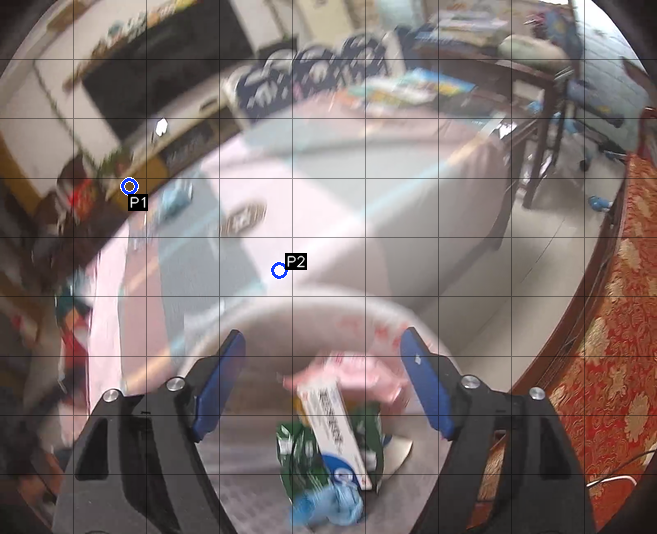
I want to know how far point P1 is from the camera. Around 173.9 centimetres
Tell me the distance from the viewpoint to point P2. Around 27.9 centimetres
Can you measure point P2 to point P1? Around 241.6 centimetres
